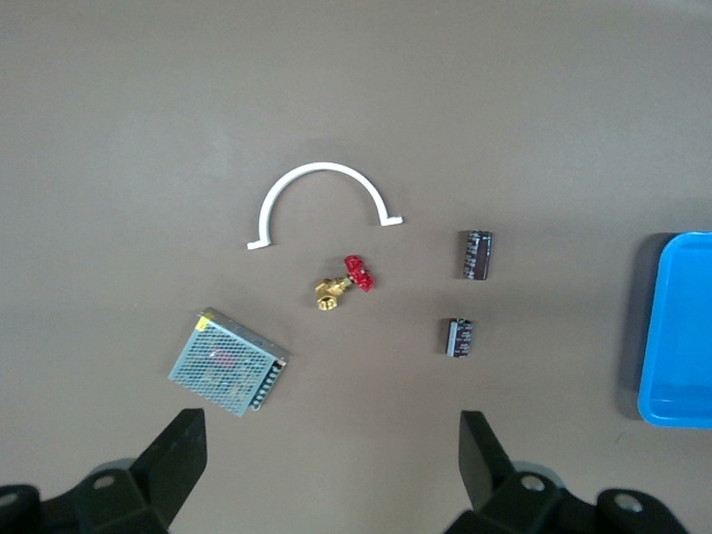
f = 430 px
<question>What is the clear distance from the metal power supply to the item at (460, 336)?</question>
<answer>210 mm.</answer>
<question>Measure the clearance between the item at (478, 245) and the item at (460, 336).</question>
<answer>55 mm.</answer>
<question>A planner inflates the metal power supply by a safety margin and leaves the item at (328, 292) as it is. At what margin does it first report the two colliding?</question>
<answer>78 mm.</answer>
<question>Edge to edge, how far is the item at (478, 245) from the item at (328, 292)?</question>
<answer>117 mm.</answer>
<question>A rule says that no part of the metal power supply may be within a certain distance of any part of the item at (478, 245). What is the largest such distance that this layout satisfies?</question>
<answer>253 mm.</answer>
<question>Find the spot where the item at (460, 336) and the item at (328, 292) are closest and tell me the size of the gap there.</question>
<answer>112 mm.</answer>
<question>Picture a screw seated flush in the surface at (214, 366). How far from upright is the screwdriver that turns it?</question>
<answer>5°.</answer>
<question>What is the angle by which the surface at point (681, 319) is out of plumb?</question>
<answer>90°.</answer>
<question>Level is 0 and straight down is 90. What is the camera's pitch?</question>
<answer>81°.</answer>
